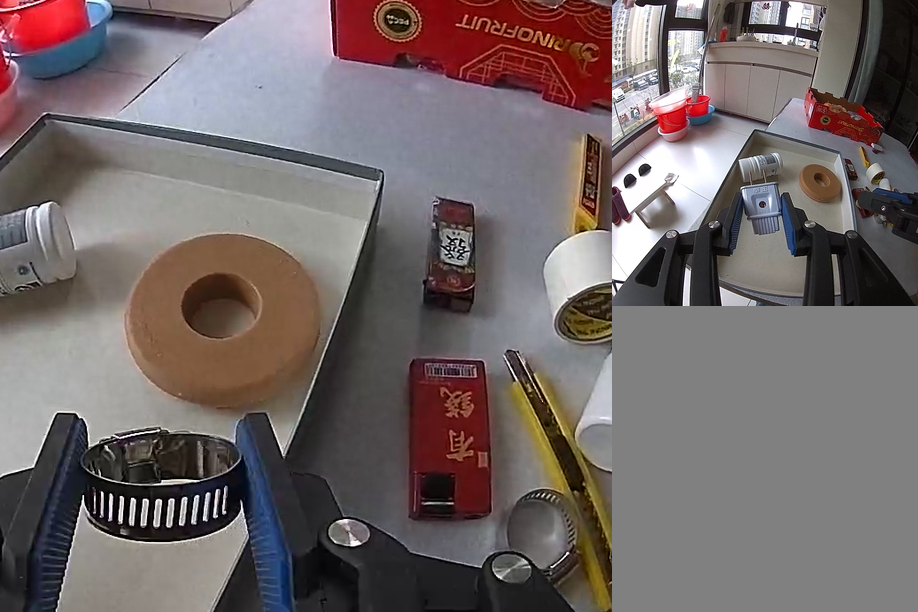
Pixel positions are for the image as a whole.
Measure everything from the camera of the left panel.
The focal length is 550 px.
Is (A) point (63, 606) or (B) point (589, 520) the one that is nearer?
(A) point (63, 606)

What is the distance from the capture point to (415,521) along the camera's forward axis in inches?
7.86

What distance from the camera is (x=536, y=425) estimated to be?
21.6cm

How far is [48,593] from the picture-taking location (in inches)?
2.66

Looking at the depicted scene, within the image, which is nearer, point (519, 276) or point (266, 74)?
point (519, 276)

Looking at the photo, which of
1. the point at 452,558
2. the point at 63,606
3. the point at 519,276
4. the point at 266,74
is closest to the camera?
the point at 63,606

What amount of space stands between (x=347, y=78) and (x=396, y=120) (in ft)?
0.191

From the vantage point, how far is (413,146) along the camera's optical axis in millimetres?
324

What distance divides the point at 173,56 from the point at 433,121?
4.053 ft

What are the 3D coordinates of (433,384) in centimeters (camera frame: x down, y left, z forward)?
(3.2, -5.4, 22.3)

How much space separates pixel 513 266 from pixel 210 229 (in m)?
0.160

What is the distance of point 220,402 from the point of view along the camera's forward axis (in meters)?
0.212

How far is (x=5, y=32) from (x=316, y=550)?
1539 millimetres

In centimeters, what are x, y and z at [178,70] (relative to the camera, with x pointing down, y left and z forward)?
(-17.7, 8.8, 37.4)

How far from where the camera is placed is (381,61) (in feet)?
1.232

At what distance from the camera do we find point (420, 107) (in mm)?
350

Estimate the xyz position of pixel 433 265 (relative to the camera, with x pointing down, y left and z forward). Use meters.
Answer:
(-0.019, -0.061, 0.256)

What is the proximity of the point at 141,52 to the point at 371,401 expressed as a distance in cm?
145.1

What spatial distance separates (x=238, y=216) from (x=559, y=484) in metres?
0.204

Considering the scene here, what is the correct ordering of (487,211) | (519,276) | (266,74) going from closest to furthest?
1. (519,276)
2. (487,211)
3. (266,74)

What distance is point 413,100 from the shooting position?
354 millimetres

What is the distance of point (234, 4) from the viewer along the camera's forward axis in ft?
4.261

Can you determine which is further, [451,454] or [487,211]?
[487,211]
